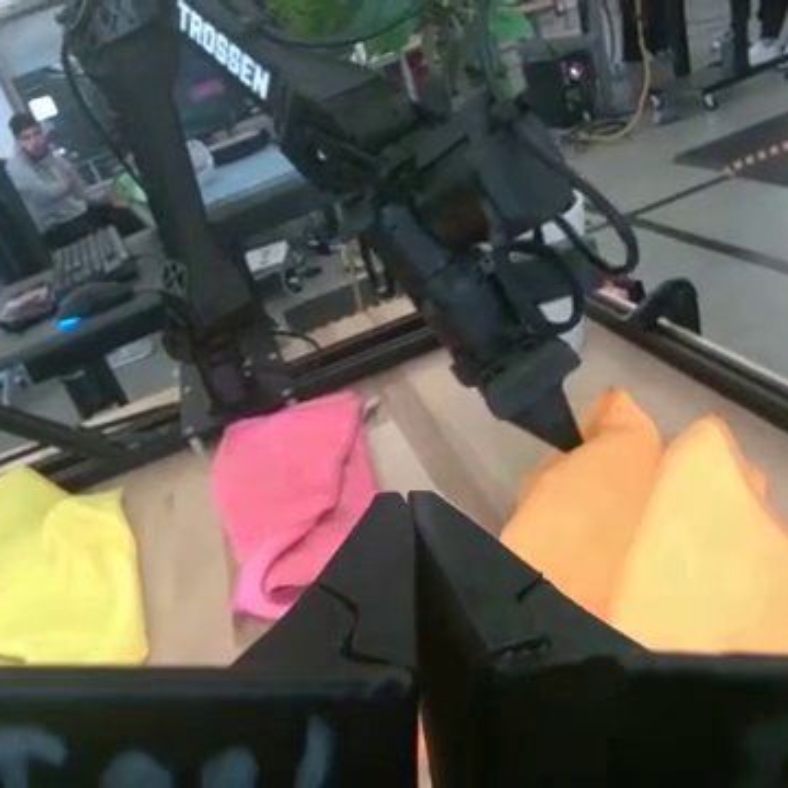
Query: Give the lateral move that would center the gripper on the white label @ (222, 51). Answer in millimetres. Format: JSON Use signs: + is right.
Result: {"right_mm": -82}
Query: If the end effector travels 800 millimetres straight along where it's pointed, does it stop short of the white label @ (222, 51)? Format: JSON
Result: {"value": false}
